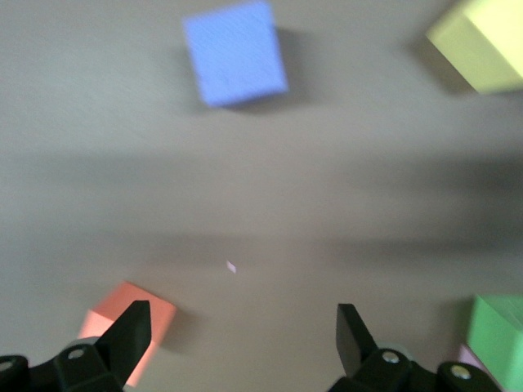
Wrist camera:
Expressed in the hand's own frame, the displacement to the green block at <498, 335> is 0.22 m right, 0.07 m down and 0.12 m forward.
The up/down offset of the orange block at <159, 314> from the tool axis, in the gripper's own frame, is 0.07 m down.
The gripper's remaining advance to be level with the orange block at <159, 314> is 0.15 m.
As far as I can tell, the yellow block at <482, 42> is 0.22 m from the camera.
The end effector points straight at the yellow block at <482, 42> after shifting 0.16 m right and 0.17 m up.
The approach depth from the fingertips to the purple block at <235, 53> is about 0.07 m.
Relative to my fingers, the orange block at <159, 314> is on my left.
